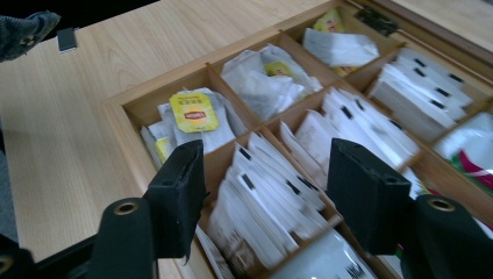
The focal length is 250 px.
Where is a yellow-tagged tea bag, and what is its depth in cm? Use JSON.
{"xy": [329, 24], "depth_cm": 22.6}
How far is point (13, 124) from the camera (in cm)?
26.0
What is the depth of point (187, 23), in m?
0.344
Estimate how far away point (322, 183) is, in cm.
15.1
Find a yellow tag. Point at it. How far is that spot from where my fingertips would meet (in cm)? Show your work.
Where the fingertips would meet: at (266, 154), depth ~ 11.2 cm
Yellow tag: at (195, 117), depth ~ 17.0 cm
Forward = object depth - fingertip depth = 17.0 - 11.2 = 5.8 cm
Right of the fingertips ~ -4.3 cm
Down from the fingertips ~ -2.1 cm
Distance = sqrt(forward**2 + right**2 + down**2) = sqrt(5.8**2 + (-4.3)**2 + (-2.1)**2) = 7.5 cm
